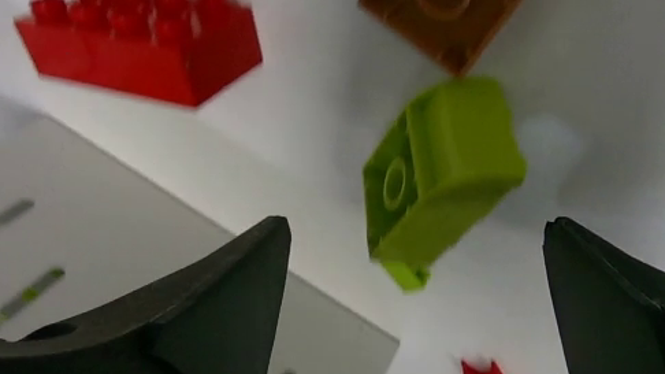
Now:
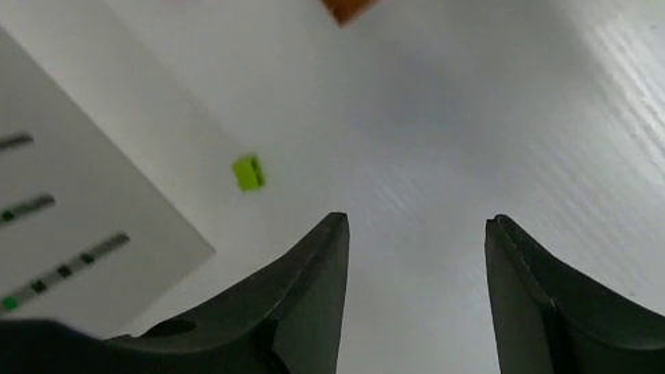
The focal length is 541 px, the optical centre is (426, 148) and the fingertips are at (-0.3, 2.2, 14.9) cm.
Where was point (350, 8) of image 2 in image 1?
[469, 49]
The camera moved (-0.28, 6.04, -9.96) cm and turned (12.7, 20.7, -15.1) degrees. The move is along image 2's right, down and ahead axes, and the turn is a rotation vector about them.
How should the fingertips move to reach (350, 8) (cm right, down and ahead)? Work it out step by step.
Match in image 1: (469, 49)
Lens distortion: small
With the camera's turn undone = (469, 49) rotated by (-12.7, -20.7, 15.1) degrees = (281, 157)
Parallax in y = 157 − 8 = 149 px
Pixels from centre = 157 − 148 = 9 px
Depth = (focal length × move down − pixels from centre × move ahead) ÷ parallax = (541 × 6.04 − 9 × (-9.96)) ÷ 149 = (3267.64 − (-89.64)) ÷ 149 = 3357.28 ÷ 149 = 22.5 cm
Right of the camera = (x − centre x) × depth ÷ focal length = (350 − 426) × 22.5 ÷ 541 = -3.2 cm
Down from the camera = (y − centre y) × depth ÷ focal length = (8 − 148) × 22.5 ÷ 541 = -5.8 cm
Offset = (right, down, depth) − fingertips = (-3.2, -5.8, 22.5) − (-0.3, 2.2, 14.9) = (-2.9, -8.0, 7.6) cm
Is that point where the fingertips would close? no
